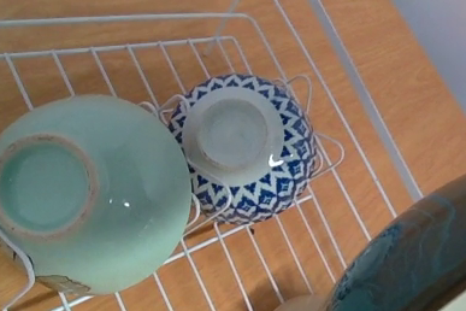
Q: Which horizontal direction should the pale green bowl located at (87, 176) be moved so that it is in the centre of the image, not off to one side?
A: right
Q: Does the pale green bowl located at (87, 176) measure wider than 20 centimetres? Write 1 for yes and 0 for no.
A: 0
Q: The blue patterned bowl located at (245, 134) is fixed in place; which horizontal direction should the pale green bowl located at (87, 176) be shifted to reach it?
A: right
